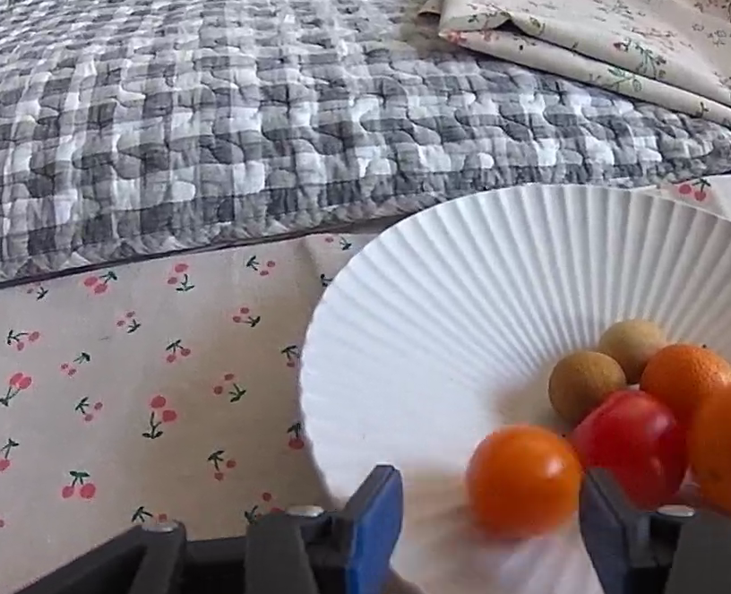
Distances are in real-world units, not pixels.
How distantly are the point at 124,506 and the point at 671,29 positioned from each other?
0.475 meters

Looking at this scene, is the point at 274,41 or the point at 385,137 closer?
the point at 385,137

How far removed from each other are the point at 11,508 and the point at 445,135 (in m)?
0.266

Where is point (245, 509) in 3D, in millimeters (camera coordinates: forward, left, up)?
(215, 42, -70)

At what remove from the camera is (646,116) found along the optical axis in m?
0.360

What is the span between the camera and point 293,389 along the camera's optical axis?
255 millimetres

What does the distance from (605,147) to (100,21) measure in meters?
0.398

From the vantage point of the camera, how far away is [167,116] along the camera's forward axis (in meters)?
0.331

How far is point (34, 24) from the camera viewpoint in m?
0.491

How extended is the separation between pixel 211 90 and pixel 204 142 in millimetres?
35

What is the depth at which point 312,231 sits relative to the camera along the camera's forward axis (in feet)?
1.072

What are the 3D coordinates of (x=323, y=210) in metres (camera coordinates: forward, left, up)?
(0.322, 0.021, 0.041)

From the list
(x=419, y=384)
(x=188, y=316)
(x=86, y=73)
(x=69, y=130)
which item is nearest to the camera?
(x=419, y=384)

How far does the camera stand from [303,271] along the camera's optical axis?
30.6cm

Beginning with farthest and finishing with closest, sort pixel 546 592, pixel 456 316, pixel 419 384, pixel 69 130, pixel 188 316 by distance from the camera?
pixel 69 130, pixel 188 316, pixel 456 316, pixel 419 384, pixel 546 592

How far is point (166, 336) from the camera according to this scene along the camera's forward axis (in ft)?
0.914

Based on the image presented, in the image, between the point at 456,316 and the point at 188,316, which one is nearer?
the point at 456,316

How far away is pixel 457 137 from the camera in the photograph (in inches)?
13.23

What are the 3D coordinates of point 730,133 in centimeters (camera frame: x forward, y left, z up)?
(34.7, -21.3, 10.1)

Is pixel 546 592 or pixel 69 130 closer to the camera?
pixel 546 592

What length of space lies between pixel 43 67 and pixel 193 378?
24.4 centimetres

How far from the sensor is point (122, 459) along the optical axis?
0.233 metres
